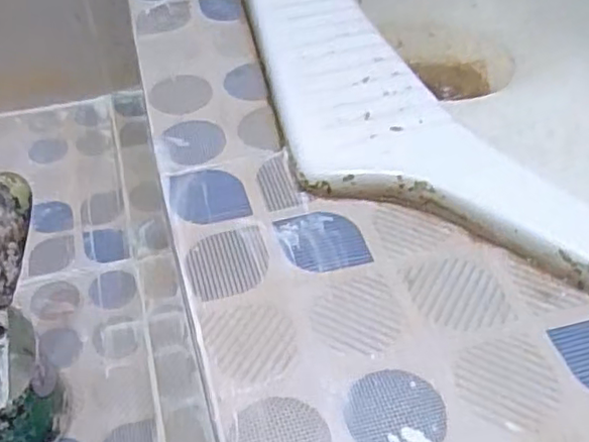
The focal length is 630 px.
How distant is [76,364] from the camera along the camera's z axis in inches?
19.47

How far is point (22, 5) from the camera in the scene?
71.5 centimetres

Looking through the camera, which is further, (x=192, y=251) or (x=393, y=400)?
(x=192, y=251)

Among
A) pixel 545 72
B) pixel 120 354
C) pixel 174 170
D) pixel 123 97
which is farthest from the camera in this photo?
pixel 123 97

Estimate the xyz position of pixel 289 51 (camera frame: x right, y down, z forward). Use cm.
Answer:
(-0.4, -11.0, 42.3)

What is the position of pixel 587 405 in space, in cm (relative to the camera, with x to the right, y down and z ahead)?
(12.1, 7.7, 27.0)

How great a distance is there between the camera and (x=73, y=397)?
18.75 inches

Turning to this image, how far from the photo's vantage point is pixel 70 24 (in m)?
0.728

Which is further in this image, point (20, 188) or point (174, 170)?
point (20, 188)

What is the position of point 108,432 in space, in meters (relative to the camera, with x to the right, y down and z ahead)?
(-0.140, 0.159, 0.458)

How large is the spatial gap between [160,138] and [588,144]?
0.961 feet

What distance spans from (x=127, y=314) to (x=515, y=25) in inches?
16.96

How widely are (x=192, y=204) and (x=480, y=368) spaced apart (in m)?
0.171

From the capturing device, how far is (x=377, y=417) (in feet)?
0.860

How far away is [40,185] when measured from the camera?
65.1 cm

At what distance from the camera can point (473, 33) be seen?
627 mm

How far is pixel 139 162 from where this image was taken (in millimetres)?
652

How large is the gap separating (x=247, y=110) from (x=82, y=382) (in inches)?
10.10

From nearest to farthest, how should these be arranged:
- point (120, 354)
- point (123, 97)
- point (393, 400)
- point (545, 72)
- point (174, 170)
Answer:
point (393, 400), point (174, 170), point (120, 354), point (545, 72), point (123, 97)

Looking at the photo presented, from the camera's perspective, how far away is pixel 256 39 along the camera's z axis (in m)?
0.445

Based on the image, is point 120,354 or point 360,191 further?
point 120,354

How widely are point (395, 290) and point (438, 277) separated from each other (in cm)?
2.2

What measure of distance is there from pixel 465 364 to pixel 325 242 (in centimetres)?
9.3
